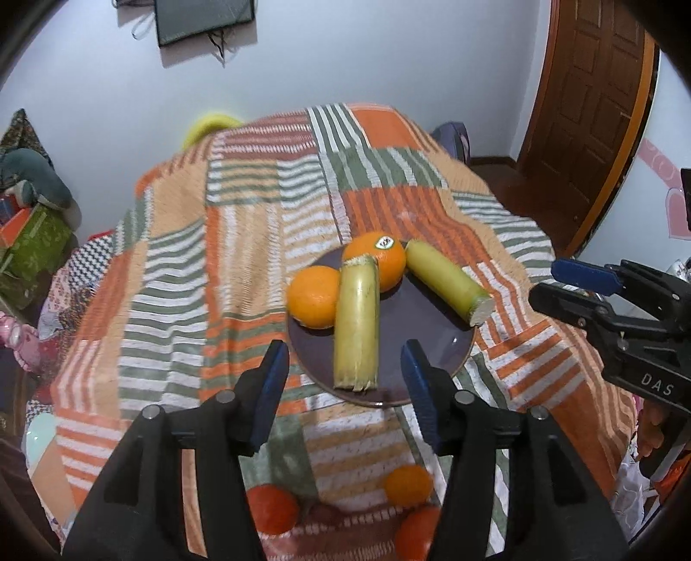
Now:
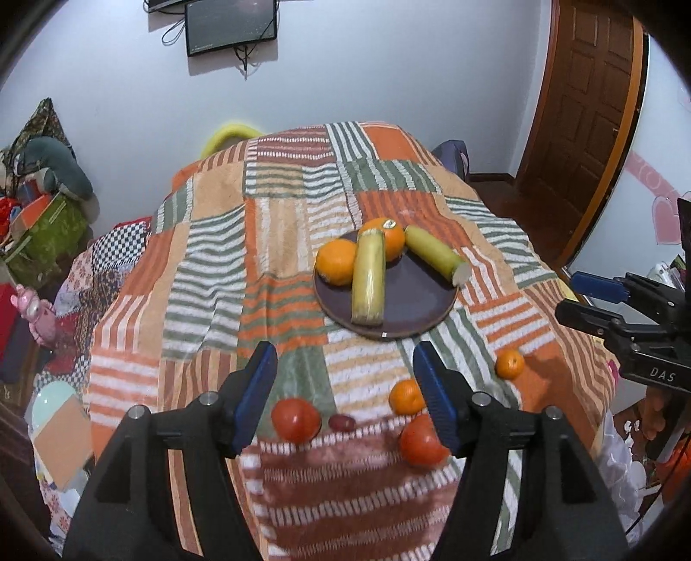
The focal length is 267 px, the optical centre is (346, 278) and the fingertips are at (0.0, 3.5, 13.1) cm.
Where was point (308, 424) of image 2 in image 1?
[286, 513]
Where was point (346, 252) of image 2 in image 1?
[325, 288]
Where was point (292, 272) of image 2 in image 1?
[260, 308]
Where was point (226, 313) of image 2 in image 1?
[183, 368]
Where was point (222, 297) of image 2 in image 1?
[179, 345]
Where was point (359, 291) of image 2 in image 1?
[343, 352]
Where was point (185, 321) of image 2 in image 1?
[140, 376]
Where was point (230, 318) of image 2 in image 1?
[189, 373]
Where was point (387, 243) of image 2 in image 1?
[381, 272]
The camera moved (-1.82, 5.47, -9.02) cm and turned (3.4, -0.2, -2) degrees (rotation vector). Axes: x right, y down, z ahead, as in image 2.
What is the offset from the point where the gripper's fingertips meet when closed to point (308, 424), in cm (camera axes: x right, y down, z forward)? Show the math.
Same point in image 1: (286, 513)
Lens distortion: too large to triangulate
Depth ≈ 20.8 cm
Right of the camera ≈ -3.4 cm
Down from the camera ≈ 12.9 cm
Offset = (right, down, depth) - fingertips = (-3.4, 12.9, 20.8) - (0.0, 3.5, 13.1) = (-3.4, 9.4, 7.7) cm
Between the fingers? no
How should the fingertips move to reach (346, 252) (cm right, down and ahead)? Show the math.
Same point in image 1: (325, 288)
Lens distortion: small
Corrected for the turn = (325, 288) rotated by (-3.4, 0.2, 2) degrees = (325, 303)
Shift in y = 303 - 252 = 51 px
Pixels from centre = 303 - 278 = 25 px
Depth = (focal length · move down - pixels from centre · move ahead) / shift = (267 · 5.47 - 25 · (-9.02)) / 51 = (1460.49 - (-225.5)) / 51 = 1685.99 / 51 = 33.1 cm
Right of the camera = (x - centre x) · depth / focal length = (346 - 346) · 33.1 / 267 = 0.0 cm
Down from the camera = (y - centre y) · depth / focal length = (252 - 278) · 33.1 / 267 = -3.2 cm
Offset = (right, down, depth) - fingertips = (0.0, -3.2, 33.1) - (0.0, 3.5, 13.1) = (0.0, -6.7, 20.0) cm
Between the fingers? no
